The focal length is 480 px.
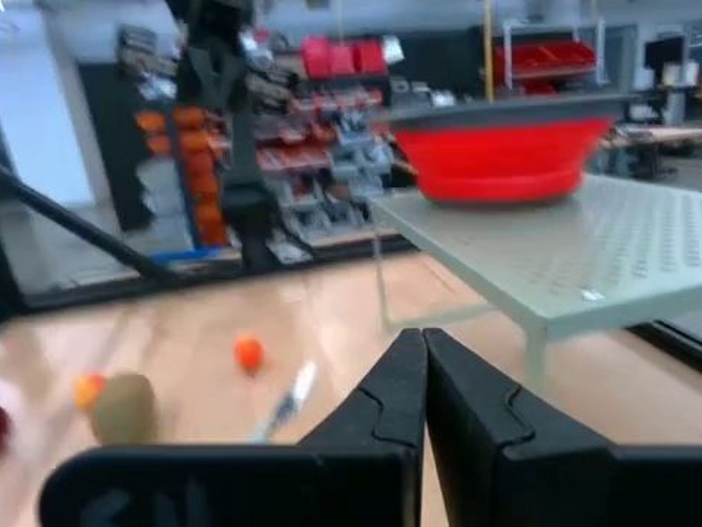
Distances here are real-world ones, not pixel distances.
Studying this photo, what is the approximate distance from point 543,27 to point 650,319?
567.1 centimetres

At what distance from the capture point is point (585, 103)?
0.314m

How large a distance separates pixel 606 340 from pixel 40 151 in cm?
565.0

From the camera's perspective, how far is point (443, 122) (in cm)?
33.5

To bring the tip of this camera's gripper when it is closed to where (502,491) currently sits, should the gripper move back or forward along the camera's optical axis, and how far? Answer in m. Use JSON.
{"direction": "back", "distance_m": 0.054}

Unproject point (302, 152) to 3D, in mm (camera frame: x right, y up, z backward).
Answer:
(-245, 561, -2406)

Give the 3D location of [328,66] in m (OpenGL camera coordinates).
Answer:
(-0.107, 0.950, -2.276)

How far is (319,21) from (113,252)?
190.33 inches

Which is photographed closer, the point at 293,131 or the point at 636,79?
the point at 293,131

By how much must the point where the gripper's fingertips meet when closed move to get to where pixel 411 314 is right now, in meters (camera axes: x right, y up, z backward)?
(0.058, -0.042, -0.459)

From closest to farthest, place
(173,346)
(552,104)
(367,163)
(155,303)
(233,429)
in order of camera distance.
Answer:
1. (552,104)
2. (233,429)
3. (173,346)
4. (155,303)
5. (367,163)

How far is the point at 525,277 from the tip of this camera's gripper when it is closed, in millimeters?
150

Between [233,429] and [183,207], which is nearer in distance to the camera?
[233,429]

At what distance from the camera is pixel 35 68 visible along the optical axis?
4.624m

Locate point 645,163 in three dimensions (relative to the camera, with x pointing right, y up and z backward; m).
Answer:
(1.894, 0.644, -2.909)

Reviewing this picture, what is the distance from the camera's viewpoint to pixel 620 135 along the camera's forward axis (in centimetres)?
259.0

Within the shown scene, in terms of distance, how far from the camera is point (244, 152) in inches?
27.61

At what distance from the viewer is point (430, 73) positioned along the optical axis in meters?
4.988

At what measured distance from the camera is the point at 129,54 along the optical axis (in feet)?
1.555

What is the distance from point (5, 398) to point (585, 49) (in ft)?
18.912

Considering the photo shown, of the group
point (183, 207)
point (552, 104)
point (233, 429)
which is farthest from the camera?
point (183, 207)

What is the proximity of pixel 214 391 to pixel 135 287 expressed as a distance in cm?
34.7

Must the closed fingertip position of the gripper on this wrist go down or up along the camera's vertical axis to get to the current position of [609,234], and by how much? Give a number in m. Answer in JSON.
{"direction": "up", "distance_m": 0.037}

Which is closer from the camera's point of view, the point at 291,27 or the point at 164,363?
the point at 164,363

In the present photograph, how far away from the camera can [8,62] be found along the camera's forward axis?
180.45 inches

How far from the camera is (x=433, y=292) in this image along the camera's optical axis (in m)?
0.622

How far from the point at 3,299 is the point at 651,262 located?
0.798 meters
